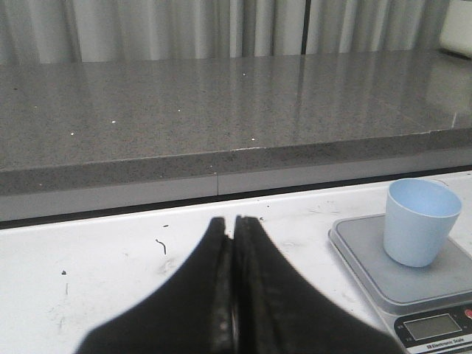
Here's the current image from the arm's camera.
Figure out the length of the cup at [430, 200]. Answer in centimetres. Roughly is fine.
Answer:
~10cm.
